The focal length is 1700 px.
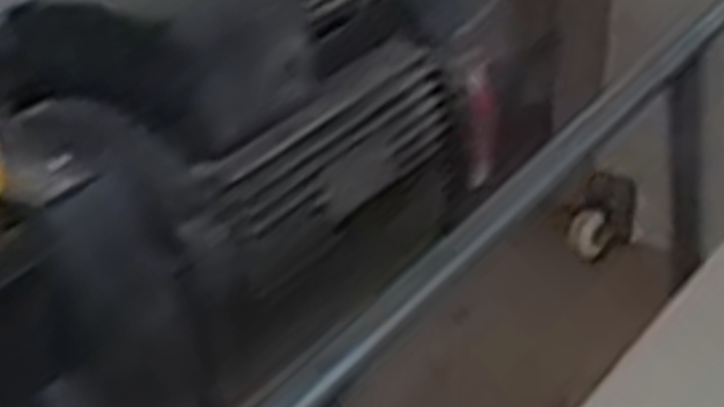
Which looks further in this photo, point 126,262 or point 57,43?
point 57,43

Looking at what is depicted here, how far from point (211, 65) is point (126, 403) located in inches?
9.70

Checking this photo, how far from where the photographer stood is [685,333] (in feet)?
3.730

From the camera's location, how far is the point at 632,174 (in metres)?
2.608

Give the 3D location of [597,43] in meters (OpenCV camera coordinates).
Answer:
(0.360, -0.244, 2.572)

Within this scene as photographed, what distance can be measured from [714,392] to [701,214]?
0.867 ft

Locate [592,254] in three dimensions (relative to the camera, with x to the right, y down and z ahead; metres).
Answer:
(0.354, 0.078, 2.607)

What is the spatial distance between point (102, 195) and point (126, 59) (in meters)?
0.207

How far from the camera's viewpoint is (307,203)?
1084 mm

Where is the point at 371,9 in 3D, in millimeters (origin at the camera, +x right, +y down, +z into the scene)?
(6, -136, 1180)

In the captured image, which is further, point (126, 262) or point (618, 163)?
point (618, 163)

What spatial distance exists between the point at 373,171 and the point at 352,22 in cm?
10.3

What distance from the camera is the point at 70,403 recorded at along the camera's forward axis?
93.3cm

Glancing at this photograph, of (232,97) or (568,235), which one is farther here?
(568,235)

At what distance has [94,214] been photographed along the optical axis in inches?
36.39

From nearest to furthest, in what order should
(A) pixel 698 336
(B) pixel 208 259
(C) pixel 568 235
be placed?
(B) pixel 208 259, (A) pixel 698 336, (C) pixel 568 235

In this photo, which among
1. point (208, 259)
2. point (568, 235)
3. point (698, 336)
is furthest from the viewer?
point (568, 235)

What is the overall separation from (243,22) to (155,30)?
0.059 metres

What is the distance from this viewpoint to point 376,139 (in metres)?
1.151

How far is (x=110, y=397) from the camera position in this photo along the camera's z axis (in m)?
0.955

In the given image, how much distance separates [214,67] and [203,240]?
13.9 cm

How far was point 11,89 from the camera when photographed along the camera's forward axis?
1.129 meters

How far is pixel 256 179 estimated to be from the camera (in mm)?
1043
